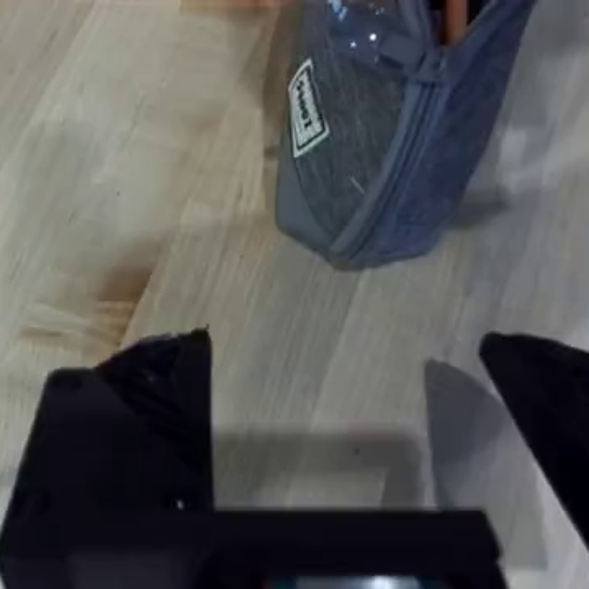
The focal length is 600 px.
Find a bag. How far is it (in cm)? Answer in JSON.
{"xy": [398, 97], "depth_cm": 21.0}
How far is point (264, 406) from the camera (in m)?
0.261
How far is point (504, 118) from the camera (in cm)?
30.3
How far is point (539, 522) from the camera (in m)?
0.246
